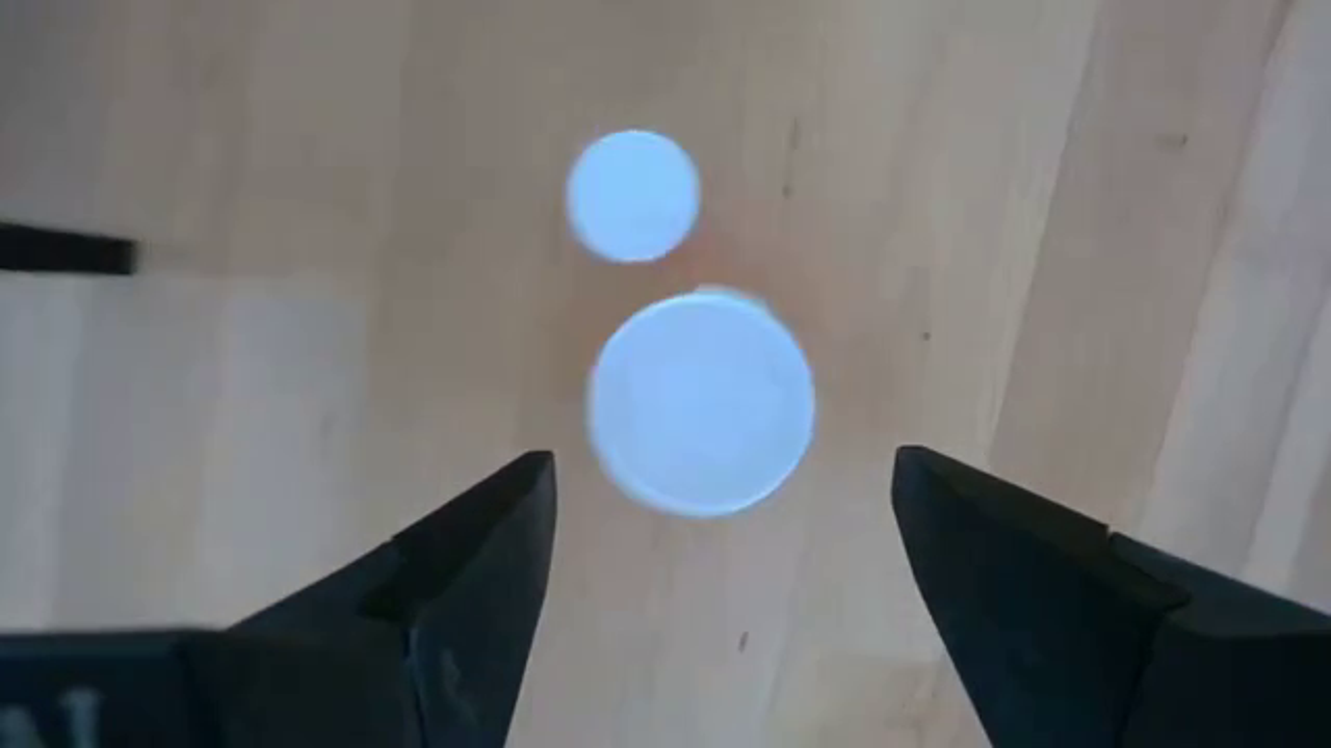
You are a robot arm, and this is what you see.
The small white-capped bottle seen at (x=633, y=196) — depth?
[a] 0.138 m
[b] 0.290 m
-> a
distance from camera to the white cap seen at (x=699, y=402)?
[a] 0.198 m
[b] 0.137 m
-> b
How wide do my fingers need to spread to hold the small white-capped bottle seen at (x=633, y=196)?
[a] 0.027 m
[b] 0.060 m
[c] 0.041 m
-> a
